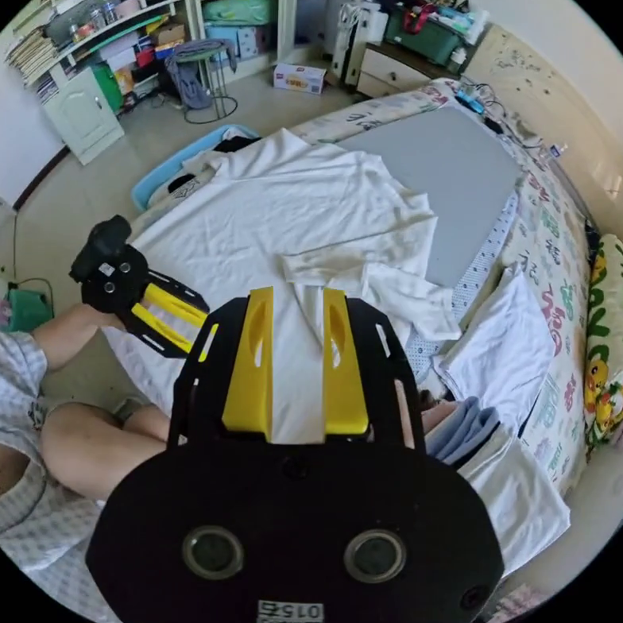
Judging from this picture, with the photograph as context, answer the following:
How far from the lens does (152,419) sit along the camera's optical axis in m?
0.41

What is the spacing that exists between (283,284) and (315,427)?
303 mm

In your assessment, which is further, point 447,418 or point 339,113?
point 339,113

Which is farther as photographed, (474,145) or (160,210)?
(474,145)

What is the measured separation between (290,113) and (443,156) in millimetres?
1453

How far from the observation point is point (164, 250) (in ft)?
1.53

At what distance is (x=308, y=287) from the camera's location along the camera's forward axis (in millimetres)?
484

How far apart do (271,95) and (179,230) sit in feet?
6.68

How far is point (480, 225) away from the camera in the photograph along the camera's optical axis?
61.1cm

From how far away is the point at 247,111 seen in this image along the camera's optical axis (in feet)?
4.57

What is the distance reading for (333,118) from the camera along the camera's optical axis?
0.69 meters

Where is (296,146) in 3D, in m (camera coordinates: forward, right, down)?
(0.599, -0.046, -0.525)

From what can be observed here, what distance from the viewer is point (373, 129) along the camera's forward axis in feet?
2.16

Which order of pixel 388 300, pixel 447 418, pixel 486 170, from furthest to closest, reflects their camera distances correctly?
pixel 486 170, pixel 388 300, pixel 447 418

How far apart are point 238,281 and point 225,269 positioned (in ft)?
0.14

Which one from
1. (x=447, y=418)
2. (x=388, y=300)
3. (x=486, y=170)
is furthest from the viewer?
(x=486, y=170)

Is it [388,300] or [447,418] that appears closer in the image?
[447,418]

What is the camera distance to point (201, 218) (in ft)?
1.62

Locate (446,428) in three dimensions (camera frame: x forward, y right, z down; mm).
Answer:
(342, 250, 218)

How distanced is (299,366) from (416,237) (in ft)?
1.45

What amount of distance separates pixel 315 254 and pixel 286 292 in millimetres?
114

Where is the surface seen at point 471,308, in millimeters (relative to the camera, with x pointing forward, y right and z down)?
(542, 451, -2)

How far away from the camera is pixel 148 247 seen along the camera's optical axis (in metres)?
0.47
